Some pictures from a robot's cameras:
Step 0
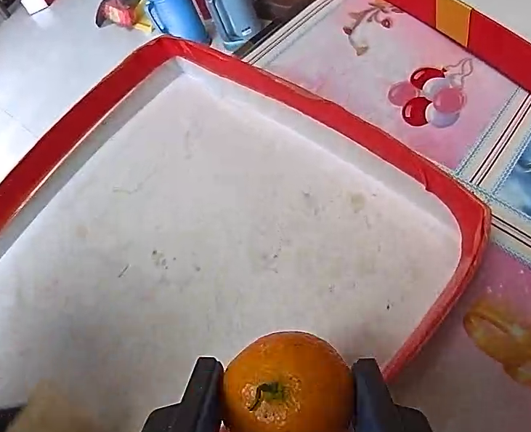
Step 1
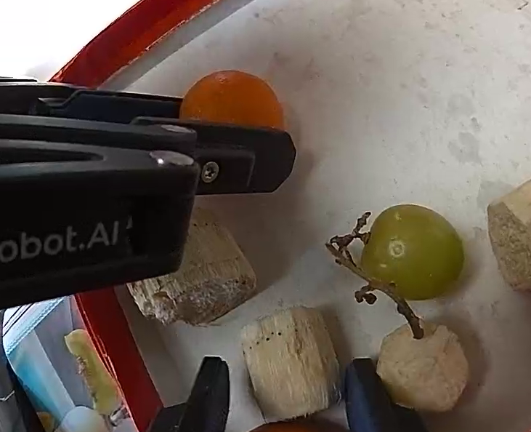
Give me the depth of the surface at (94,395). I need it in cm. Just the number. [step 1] 15.6
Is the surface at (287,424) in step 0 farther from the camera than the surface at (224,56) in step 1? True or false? false
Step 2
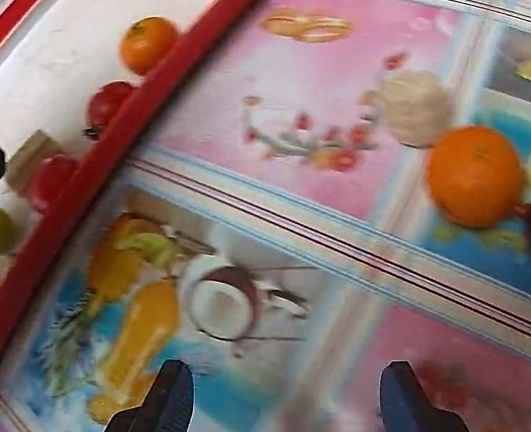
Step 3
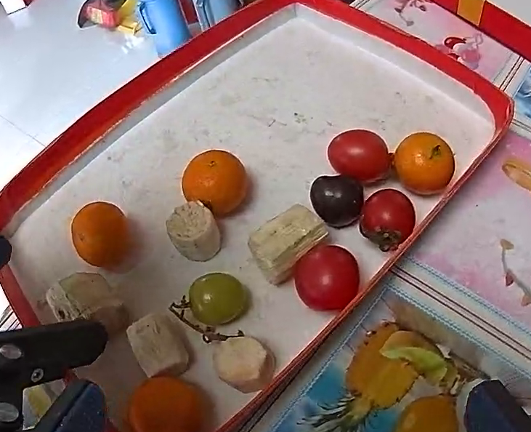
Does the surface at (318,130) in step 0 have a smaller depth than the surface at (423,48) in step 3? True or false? true
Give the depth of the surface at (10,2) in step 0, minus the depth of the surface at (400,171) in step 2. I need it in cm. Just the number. 280.8
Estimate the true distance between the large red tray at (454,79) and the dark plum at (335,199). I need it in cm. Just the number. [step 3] 13.3
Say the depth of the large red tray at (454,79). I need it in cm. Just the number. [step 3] 27.5
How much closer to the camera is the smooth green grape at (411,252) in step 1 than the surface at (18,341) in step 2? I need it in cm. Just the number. 9.7
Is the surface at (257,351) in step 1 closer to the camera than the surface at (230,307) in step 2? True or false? true
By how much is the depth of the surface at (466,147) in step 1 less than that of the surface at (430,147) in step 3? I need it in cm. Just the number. 9.7
